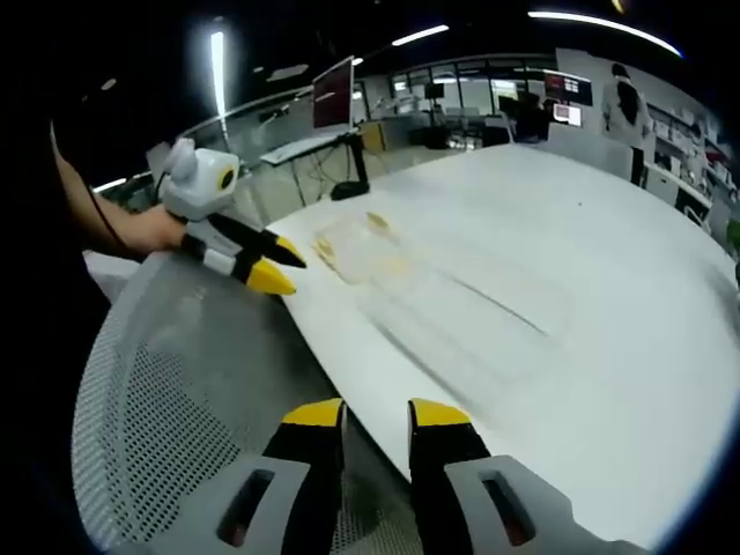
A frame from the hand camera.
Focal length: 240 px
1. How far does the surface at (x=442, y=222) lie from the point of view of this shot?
Approx. 0.399 m.
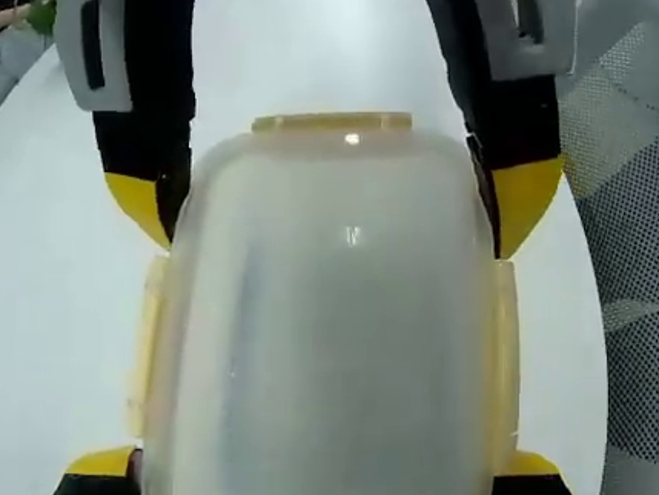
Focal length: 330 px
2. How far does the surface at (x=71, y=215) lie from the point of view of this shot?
Approx. 0.248 m.
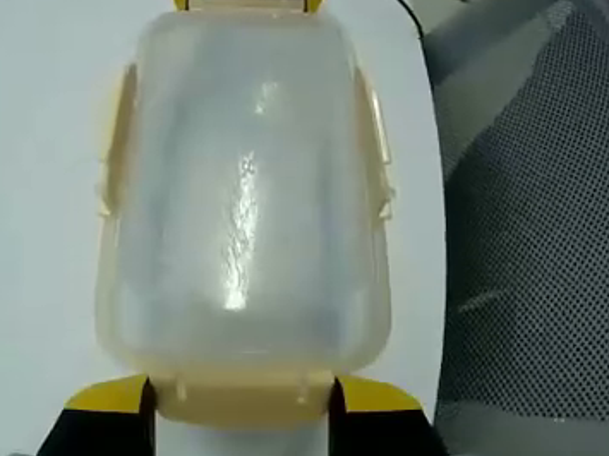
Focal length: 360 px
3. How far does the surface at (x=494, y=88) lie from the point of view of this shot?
Approx. 0.267 m.
